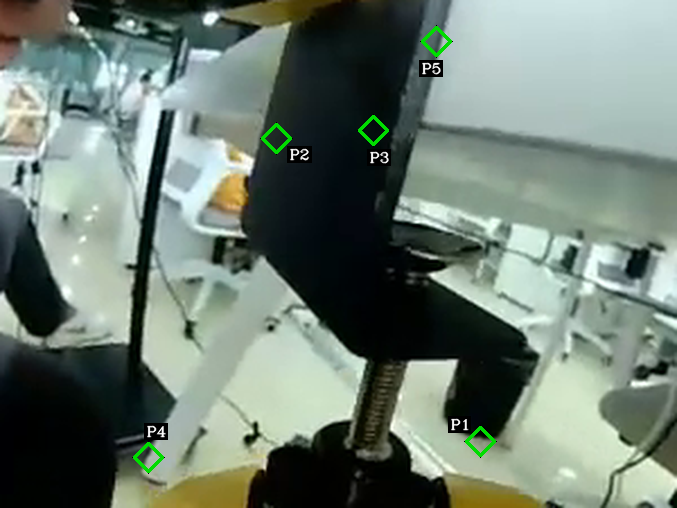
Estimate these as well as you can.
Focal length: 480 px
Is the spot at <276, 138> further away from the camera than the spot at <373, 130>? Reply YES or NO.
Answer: YES.
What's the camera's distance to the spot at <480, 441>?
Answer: 52.8 inches.
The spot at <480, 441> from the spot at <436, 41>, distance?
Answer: 58.6 inches.
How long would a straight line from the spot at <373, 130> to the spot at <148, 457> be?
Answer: 40.6 inches.
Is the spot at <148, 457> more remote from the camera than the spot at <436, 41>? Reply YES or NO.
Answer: YES.
